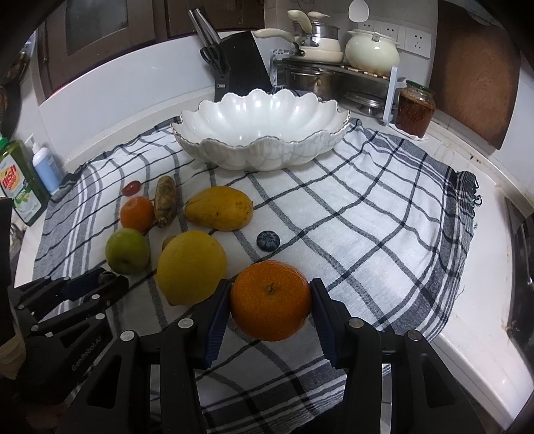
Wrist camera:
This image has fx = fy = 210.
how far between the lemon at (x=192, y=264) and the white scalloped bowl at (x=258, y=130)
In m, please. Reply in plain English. Taking depth into account, the lemon at (x=192, y=264) and the white scalloped bowl at (x=258, y=130) are 0.325 m apart.
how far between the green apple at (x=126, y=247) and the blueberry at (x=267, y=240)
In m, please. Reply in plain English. Taking depth into account, the green apple at (x=126, y=247) and the blueberry at (x=267, y=240) are 0.135 m apart.
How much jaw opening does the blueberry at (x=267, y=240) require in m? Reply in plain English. The real-world width of the blueberry at (x=267, y=240) is close to 0.022 m.
